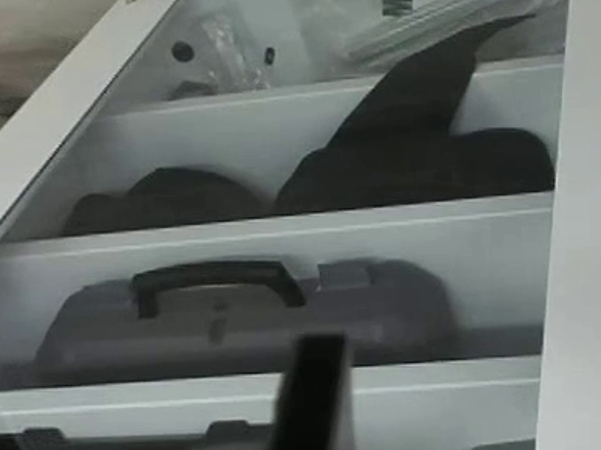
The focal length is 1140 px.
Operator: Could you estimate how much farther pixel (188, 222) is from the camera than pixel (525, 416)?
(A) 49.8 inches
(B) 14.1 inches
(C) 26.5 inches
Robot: B
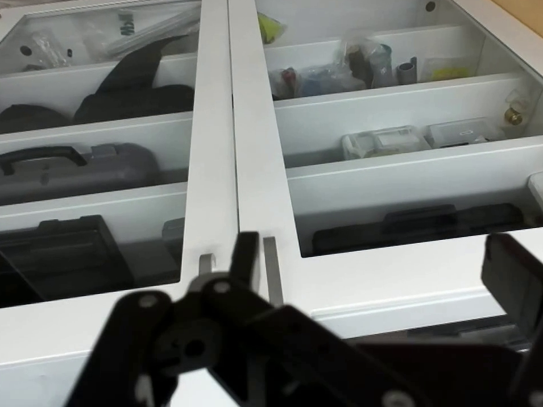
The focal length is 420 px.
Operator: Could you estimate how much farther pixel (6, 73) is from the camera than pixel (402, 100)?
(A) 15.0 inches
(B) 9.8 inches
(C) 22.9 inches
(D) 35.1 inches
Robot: B
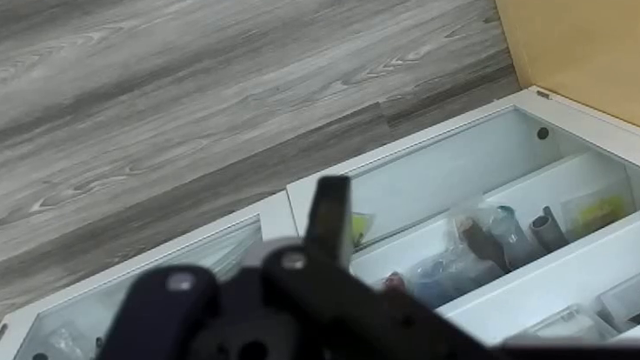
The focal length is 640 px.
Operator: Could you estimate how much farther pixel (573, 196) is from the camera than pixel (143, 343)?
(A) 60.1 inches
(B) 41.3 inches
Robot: B
